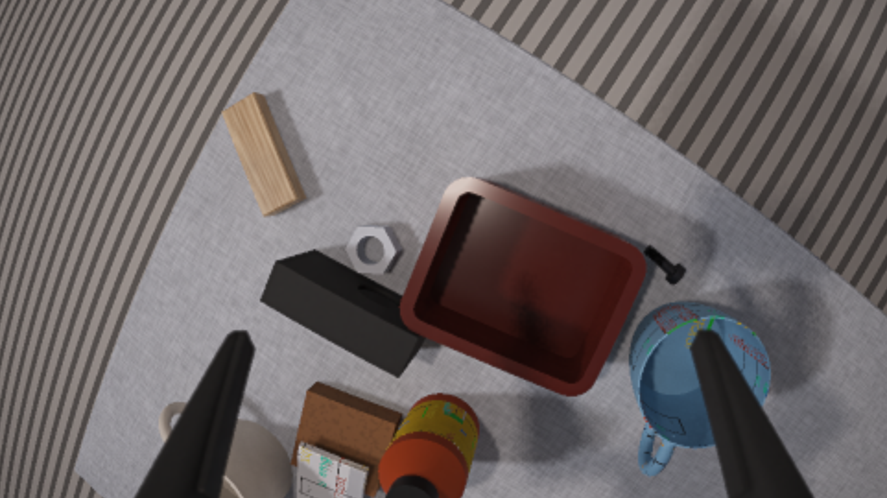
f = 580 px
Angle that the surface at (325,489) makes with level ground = 21 deg
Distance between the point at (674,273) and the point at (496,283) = 0.121 metres
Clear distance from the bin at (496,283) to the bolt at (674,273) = 0.008 metres
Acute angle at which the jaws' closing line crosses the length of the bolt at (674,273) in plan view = 40 deg
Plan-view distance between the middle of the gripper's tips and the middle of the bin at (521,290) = 0.028 metres
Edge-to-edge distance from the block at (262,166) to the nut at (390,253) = 0.048 metres
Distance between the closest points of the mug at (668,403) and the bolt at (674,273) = 0.012 metres
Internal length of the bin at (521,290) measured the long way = 0.111 metres
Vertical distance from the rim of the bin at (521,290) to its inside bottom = 0.054 metres
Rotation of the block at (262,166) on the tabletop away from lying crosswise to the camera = 65 deg
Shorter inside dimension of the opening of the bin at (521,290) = 0.084 metres
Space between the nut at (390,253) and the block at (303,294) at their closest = 0.004 metres
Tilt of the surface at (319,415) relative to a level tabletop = 0 deg
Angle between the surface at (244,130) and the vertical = 90 deg
